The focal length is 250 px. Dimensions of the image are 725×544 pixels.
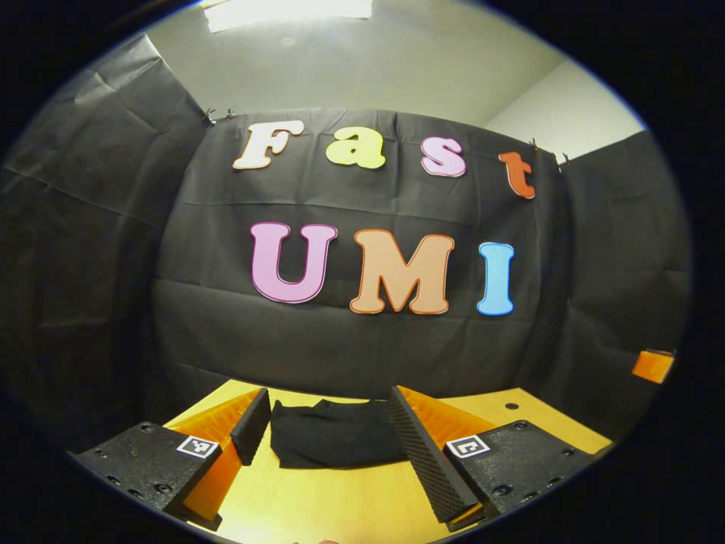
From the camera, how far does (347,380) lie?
723 mm

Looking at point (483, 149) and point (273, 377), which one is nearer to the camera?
point (273, 377)

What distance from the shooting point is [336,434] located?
426mm

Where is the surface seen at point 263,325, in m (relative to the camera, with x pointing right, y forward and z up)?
(-0.321, 0.722, -0.201)

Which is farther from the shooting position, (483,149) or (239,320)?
(483,149)

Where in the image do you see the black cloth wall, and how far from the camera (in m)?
(340, 347), 0.734 m

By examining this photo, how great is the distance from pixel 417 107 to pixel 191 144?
1.629 m

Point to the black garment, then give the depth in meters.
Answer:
[333, 431], 0.442 meters

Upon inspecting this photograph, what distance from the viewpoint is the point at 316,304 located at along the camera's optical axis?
74.2 cm

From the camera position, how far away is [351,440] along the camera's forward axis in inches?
15.91

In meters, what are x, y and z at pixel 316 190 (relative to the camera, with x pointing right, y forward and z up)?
(-0.156, 0.781, 0.323)

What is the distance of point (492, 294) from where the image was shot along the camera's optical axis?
0.782 meters

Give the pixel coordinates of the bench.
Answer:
(333,506)

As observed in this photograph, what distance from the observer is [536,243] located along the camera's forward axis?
81.5 centimetres

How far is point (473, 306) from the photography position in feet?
2.545

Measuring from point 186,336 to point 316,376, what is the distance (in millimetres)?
516

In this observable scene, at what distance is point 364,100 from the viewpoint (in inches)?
51.50

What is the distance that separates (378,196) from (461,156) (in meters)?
0.440

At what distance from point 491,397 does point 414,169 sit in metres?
0.988
